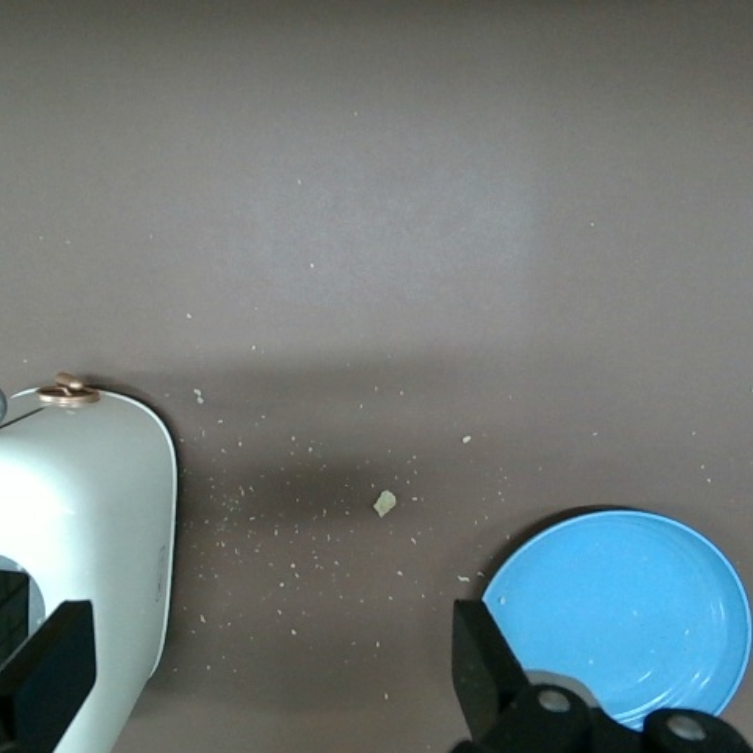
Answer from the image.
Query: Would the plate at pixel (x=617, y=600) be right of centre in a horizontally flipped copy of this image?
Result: no
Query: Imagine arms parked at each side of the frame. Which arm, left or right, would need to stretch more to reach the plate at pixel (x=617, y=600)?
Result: left
